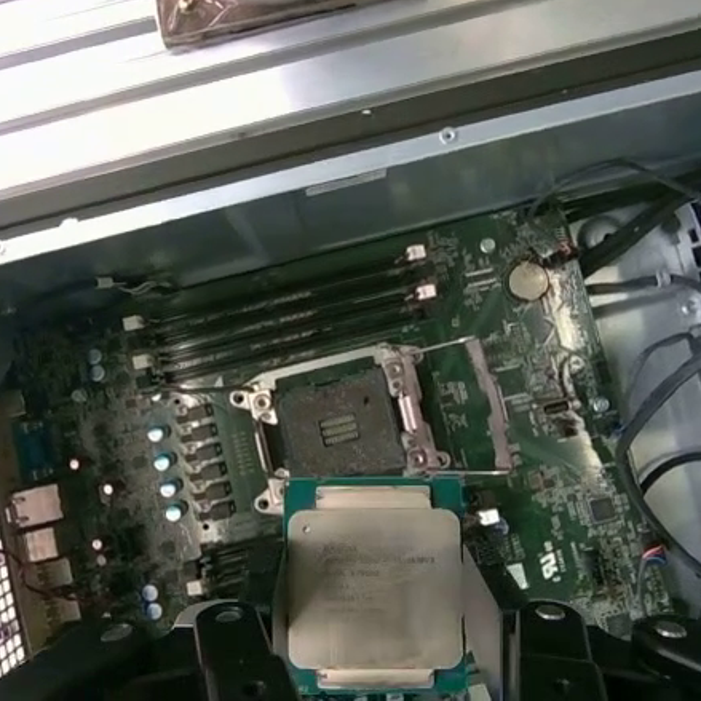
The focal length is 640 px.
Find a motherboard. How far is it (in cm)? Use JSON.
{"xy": [433, 353], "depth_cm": 33.0}
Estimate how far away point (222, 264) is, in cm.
32.5
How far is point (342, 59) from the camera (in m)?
0.367
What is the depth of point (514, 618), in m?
0.113
